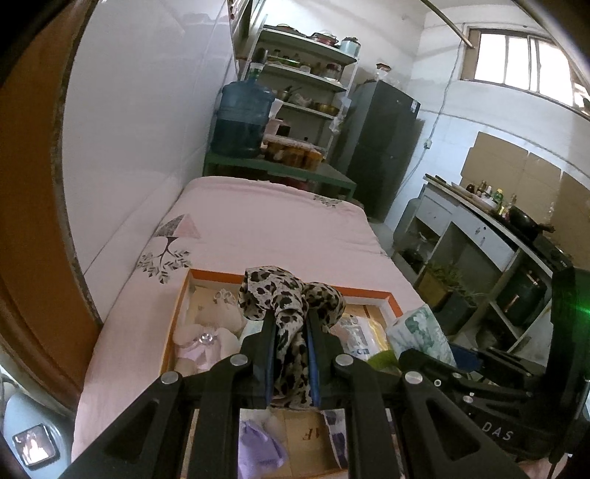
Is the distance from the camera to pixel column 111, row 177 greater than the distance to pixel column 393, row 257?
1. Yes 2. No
2.

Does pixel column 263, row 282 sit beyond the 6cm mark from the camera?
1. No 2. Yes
2.

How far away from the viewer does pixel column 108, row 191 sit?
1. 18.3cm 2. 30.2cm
1.

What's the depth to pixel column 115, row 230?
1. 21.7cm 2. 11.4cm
1.

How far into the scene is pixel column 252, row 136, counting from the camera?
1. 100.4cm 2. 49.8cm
1.

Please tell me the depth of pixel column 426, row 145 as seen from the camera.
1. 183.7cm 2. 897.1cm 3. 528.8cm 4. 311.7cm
1.

